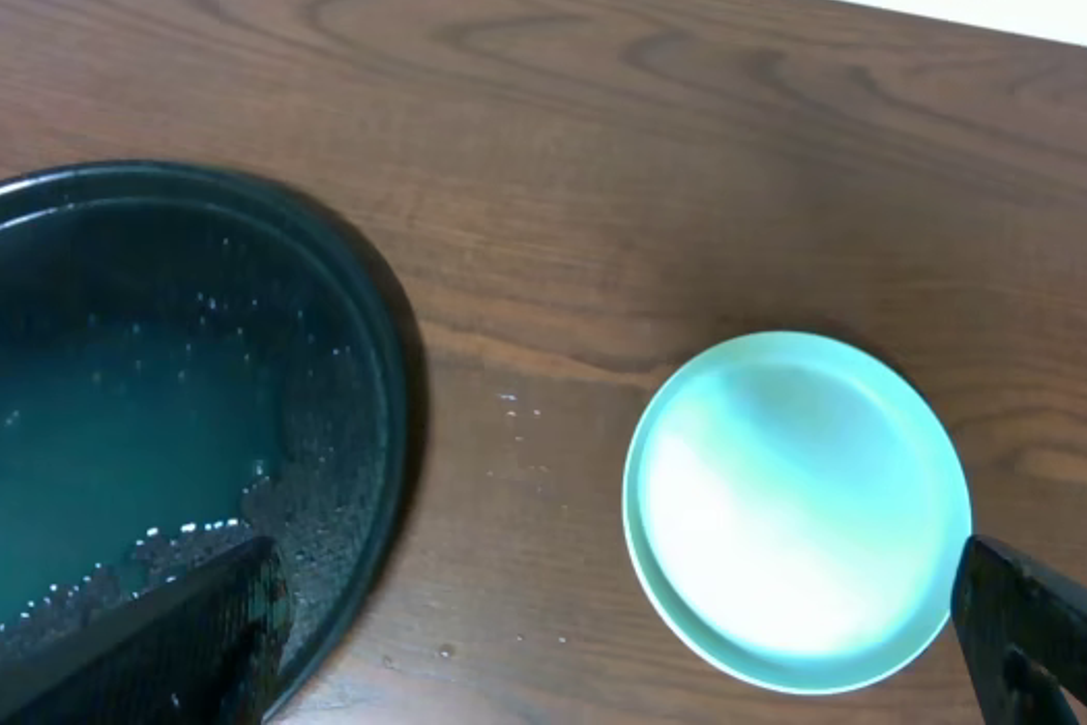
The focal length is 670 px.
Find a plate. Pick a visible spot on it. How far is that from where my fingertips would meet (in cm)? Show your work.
Where the fingertips would meet: pixel (609, 596), depth: about 9.5 cm
Plate: pixel (798, 506), depth: about 37.0 cm
Forward = object depth - fingertip depth = 37.0 - 9.5 = 27.5 cm
Right of the fingertips: about 10.3 cm
Down from the fingertips: about 5.2 cm
Total distance = sqrt(forward^2 + right^2 + down^2) = sqrt(27.5^2 + 10.3^2 + 5.2^2) = 29.8 cm
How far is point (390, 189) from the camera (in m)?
0.437
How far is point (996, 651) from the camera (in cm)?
8.5
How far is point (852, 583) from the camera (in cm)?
35.7
